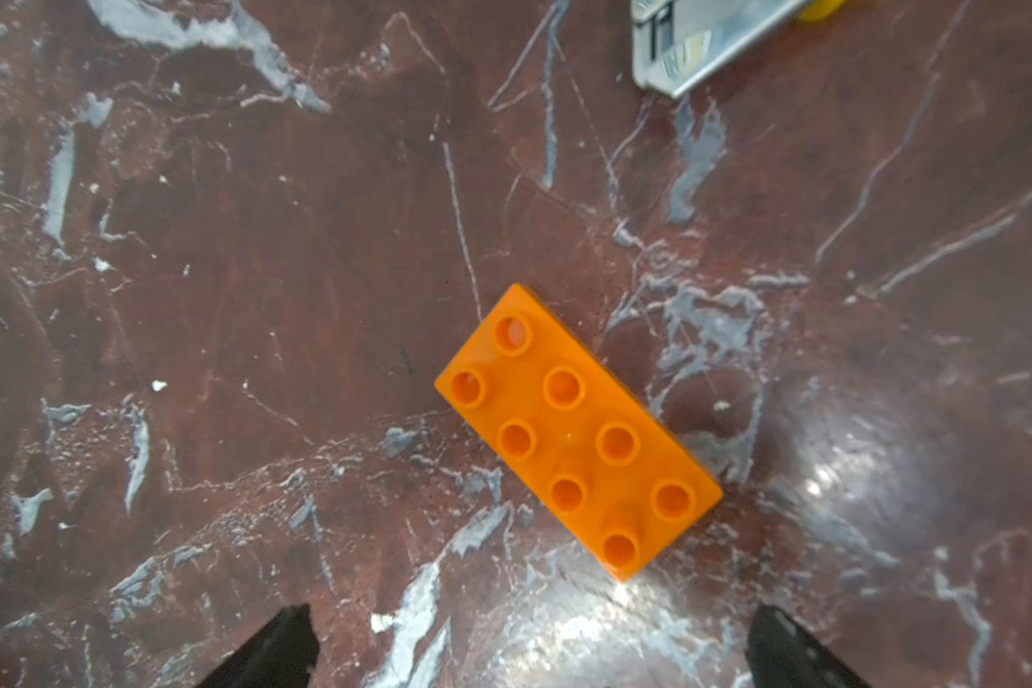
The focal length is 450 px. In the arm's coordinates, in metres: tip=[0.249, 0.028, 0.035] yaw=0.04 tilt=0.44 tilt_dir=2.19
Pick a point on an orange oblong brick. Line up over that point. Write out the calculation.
Orange oblong brick: pixel (545, 403)
Where the gripper would land: (554, 565)
Gap right in the image ≈ 0.000 m
Gap up in the image ≈ 0.043 m
Image right, in the arm's axes = (cos(yaw), sin(yaw)) = (cos(0.04), sin(0.04)) = (0.999, 0.040)
Image up, in the arm's axes = (-sin(yaw), cos(yaw)) = (-0.040, 0.999)
Move = gap right × image right + gap up × image up = 0.000 × (0.999, 0.040) + 0.043 × (-0.040, 0.999) = (-0.002, 0.043) m
Target = tip + move = (0.249, 0.028) + (-0.002, 0.043) = (0.247, 0.071) m
Distance to move = √((-0.002)² + 0.043²) = 0.043 m
Lined up before moving (within 0.02 m)? 0.043 ≥ 0.02, so no
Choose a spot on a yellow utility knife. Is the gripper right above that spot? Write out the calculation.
Yellow utility knife: pixel (695, 19)
Where the gripper would land: (554, 565)
Gap right in the image ≈ 0.030 m
Gap up in the image ≈ 0.113 m
Image right, in the arm's axes = (cos(yaw), sin(yaw)) = (cos(0.04), sin(0.04)) = (0.999, 0.040)
Image up, in the arm's axes = (-sin(yaw), cos(yaw)) = (-0.040, 0.999)
Move = gap right × image right + gap up × image up = 0.030 × (0.999, 0.040) + 0.113 × (-0.040, 0.999) = (0.025, 0.114) m
Target = tip + move = (0.249, 0.028) + (0.025, 0.114) = (0.274, 0.142) m
Distance to move = √(0.025² + 0.114²) = 0.117 m
Lined up (within 0.02 m)? 0.117 ≥ 0.02, so no
